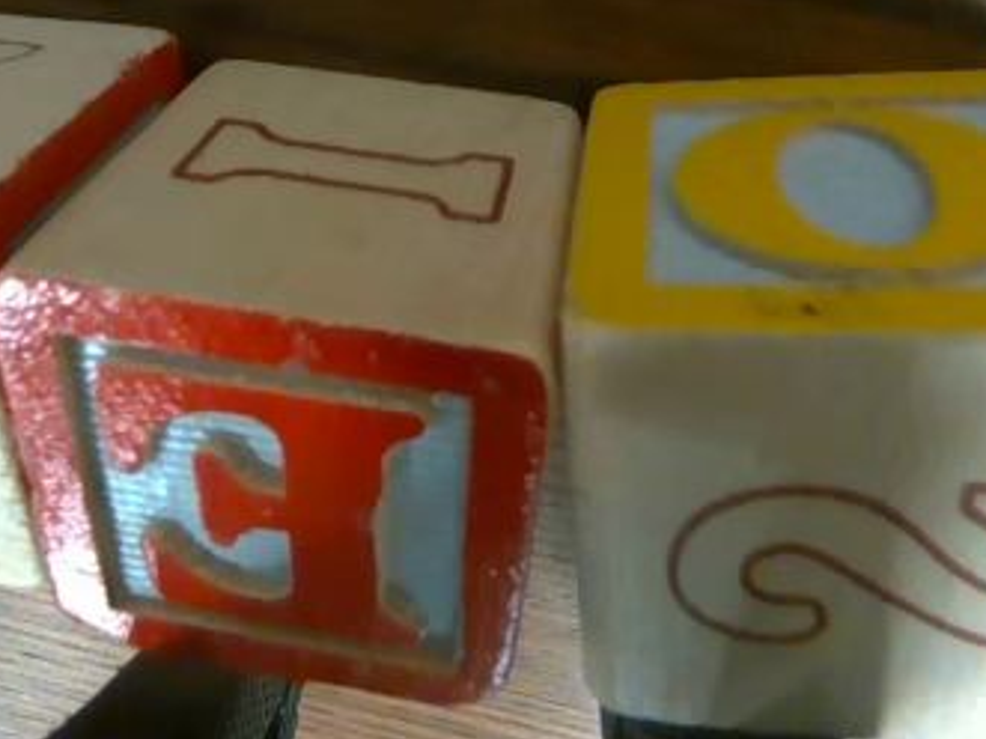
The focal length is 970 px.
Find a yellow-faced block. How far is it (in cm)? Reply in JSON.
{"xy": [907, 317], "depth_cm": 4.5}
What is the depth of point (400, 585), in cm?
5.6
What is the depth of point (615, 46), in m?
0.070
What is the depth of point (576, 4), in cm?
6.8
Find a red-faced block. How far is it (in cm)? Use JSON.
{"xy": [269, 308], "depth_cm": 4.9}
